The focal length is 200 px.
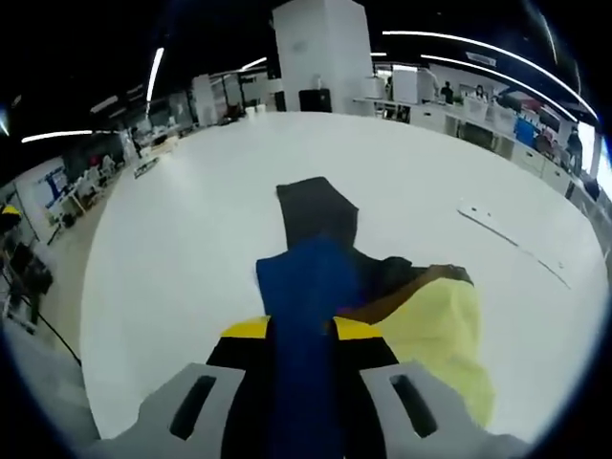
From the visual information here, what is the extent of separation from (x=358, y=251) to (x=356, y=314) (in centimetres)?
7.9

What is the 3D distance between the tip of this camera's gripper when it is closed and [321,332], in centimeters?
3.1

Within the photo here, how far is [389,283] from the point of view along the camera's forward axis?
0.16 meters

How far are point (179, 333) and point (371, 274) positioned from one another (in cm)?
19.8

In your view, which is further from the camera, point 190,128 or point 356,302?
point 190,128

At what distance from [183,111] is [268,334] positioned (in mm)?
6960

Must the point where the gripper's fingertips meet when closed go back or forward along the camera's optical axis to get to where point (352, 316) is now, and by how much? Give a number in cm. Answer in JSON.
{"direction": "forward", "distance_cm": 2.0}

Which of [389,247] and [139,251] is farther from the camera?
[139,251]

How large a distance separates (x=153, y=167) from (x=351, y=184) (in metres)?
0.85

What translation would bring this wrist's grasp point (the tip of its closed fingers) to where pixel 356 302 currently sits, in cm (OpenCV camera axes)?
(3.5, 0.8, 3.5)

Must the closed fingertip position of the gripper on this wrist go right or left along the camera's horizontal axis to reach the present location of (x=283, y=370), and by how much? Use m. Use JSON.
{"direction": "left", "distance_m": 0.025}

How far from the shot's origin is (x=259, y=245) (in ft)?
0.79

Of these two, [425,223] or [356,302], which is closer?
[356,302]

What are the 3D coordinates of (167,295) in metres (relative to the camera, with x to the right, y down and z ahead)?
(-0.157, 0.076, 0.191)

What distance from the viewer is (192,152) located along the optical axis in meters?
0.71

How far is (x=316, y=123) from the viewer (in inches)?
29.74

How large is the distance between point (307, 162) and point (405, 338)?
0.39 m

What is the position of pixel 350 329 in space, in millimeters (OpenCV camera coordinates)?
(23, 47, 86)

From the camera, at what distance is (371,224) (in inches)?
9.71

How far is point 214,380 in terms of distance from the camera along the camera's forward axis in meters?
0.06

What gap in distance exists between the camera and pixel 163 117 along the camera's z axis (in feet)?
14.34

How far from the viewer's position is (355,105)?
7.997 ft

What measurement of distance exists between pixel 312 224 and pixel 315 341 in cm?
15.1

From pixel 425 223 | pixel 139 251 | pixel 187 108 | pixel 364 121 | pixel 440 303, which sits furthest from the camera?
pixel 187 108

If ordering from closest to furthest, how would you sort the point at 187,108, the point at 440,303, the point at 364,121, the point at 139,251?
the point at 440,303 → the point at 139,251 → the point at 364,121 → the point at 187,108

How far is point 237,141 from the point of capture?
704mm

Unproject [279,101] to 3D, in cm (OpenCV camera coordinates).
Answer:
(-38.7, -220.7, 297.3)
